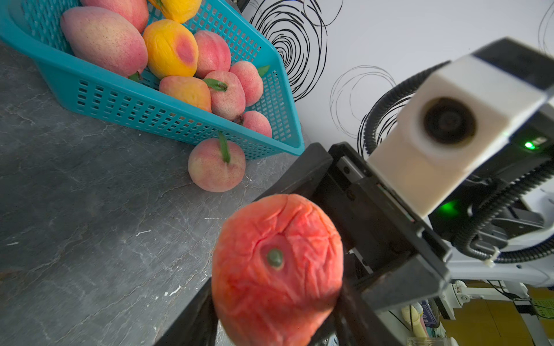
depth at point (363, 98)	58.8 cm
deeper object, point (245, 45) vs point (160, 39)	point (245, 45)
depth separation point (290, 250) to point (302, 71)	57.3 cm
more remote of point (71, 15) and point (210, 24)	point (210, 24)
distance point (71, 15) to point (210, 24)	21.2 cm
